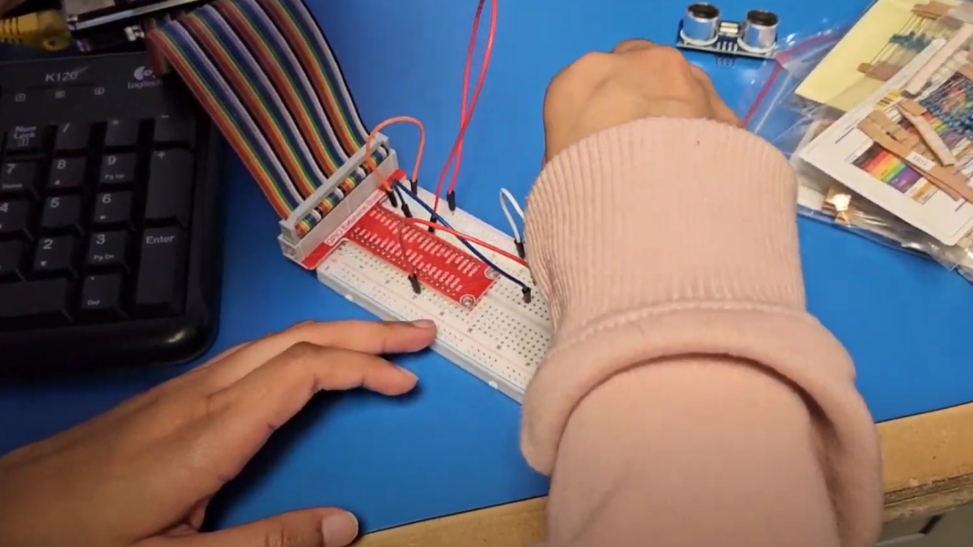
Query: Estimate the camera's range to the keyboard key at (161, 272). Answer in mm. Leave out the unit.
Result: 483
Query: Which is nearer to the camera, would you say: the red breakout board or the ribbed cuff at (656, 259)?
Result: ribbed cuff
Query: Distance from camera: which is greater, the surface at (702, 291) or the surface at (742, 50)?
Result: surface at (742, 50)
Query: Tell me the distance between the red breakout board at (418, 249) and the ribbed cuff at (656, 259). Answer in mm. Leave out the unit.
Result: 160
Query: Guess how far the surface at (159, 278) is from the lens. Answer in mm. Leave out the unit.
Result: 481
Query: what is distance of the surface at (442, 458) to the camera
Answer in mm. Leave out the unit.
Result: 457
